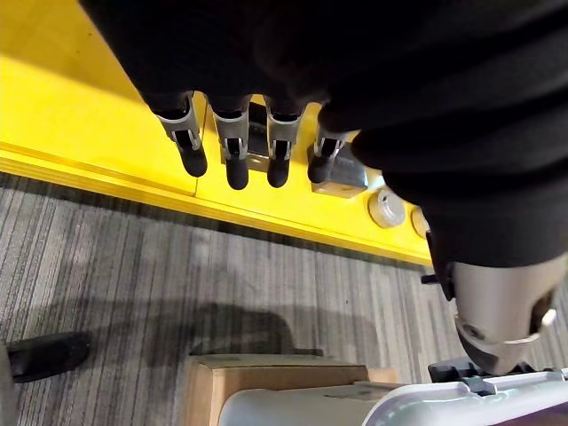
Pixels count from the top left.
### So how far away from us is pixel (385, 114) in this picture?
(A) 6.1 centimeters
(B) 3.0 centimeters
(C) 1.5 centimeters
(A)

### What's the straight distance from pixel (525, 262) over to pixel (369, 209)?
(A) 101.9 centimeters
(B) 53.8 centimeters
(B)

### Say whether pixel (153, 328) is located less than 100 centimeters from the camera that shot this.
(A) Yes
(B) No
(A)

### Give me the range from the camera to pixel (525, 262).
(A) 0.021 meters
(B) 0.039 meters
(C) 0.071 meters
(C)

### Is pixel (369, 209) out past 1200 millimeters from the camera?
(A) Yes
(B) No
(B)

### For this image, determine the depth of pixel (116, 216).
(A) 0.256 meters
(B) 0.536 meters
(B)

